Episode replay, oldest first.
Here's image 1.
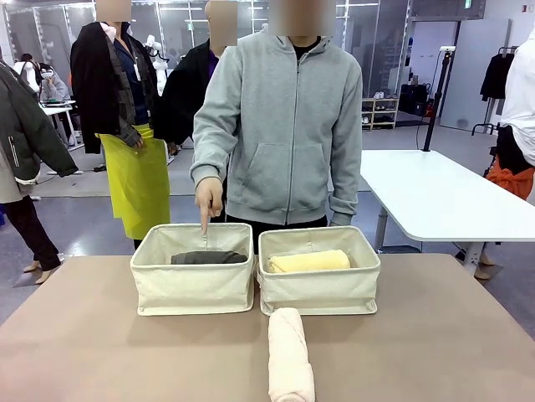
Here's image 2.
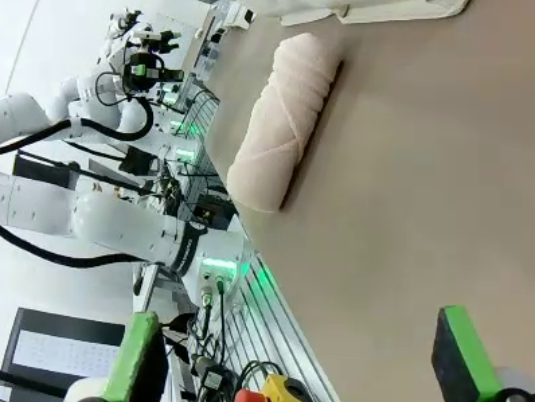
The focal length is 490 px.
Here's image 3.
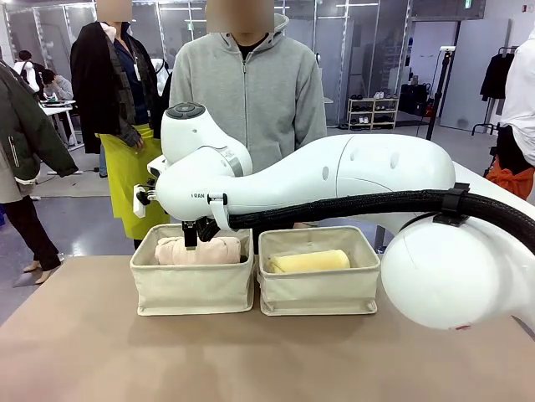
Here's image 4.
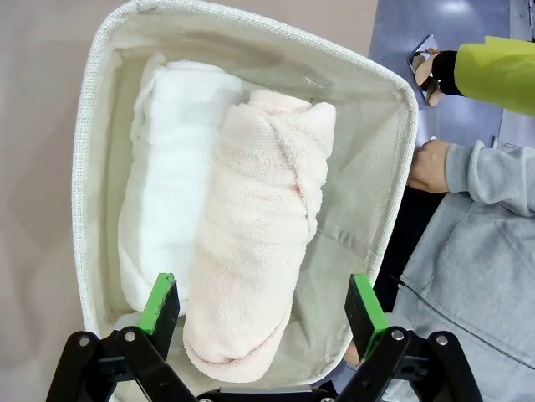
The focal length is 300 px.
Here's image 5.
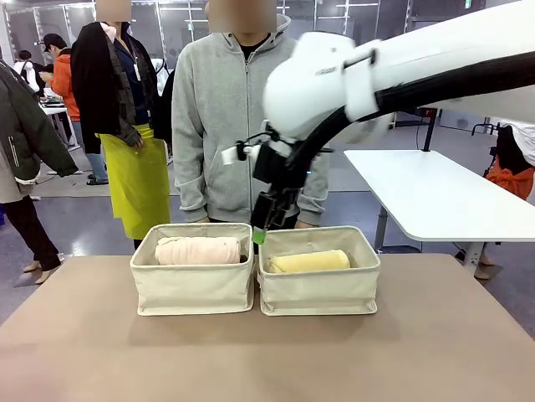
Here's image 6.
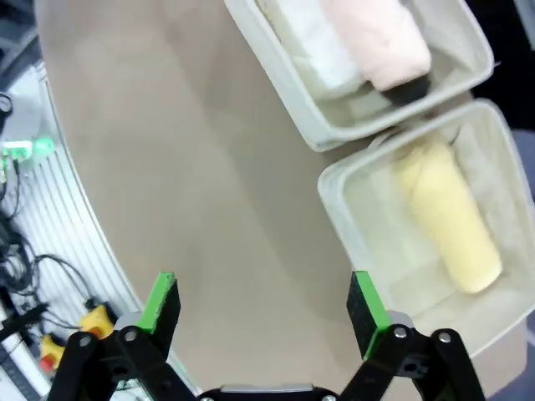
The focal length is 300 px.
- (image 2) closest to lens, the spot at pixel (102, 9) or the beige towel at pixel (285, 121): the beige towel at pixel (285, 121)
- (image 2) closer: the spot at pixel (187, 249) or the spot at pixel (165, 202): the spot at pixel (187, 249)
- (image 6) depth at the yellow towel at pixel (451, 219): 31.8cm
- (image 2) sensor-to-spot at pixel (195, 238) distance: 108.0cm
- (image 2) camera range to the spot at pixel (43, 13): 466.0cm
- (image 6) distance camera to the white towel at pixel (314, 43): 30.1cm
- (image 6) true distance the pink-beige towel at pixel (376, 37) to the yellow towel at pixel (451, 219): 22.3cm
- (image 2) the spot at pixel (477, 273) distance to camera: 28.1cm
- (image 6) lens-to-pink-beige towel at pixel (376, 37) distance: 24.2cm
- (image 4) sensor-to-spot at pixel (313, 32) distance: 29.4cm
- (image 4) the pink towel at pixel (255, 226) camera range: 18.3cm
